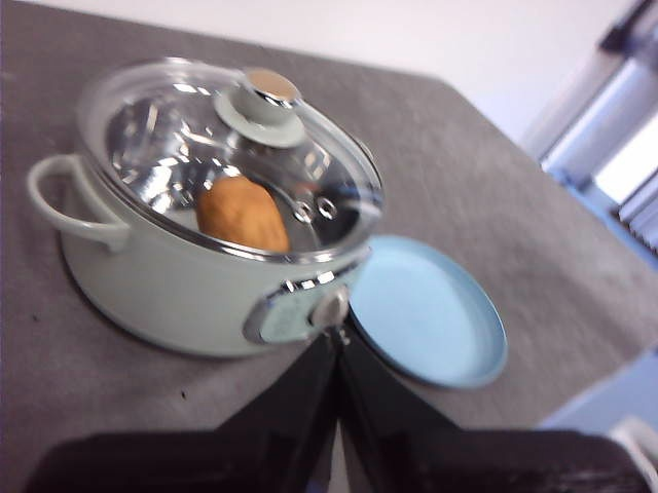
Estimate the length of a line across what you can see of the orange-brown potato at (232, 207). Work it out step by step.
Physical span: about 7.2 cm
Endpoints: (199, 198), (282, 221)
Span in pixels = sqrt((282 - 199)^2 + (221 - 198)^2) = 86 px
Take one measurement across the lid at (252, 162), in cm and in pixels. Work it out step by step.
Physical span: about 23.7 cm
Endpoints: (83, 142), (379, 178)
Span in pixels = sqrt((379 - 83)^2 + (178 - 142)^2) = 298 px
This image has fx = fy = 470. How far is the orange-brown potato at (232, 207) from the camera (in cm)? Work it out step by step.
Distance from the camera = focal length * physical span / span in pixels = 470 * 7.2 / 86 = 39.3 cm
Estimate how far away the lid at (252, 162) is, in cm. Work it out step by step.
Distance from the camera = focal length * physical span / span in pixels = 470 * 23.7 / 298 = 37.4 cm
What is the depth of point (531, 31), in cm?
124.6
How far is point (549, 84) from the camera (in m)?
1.481
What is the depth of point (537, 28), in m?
1.247
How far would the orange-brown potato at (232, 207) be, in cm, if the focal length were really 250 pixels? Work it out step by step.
Distance from the camera = focal length * physical span / span in pixels = 250 * 7.2 / 86 = 20.9 cm
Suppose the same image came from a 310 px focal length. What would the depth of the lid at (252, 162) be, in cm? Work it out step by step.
Distance from the camera = focal length * physical span / span in pixels = 310 * 23.7 / 298 = 24.7 cm
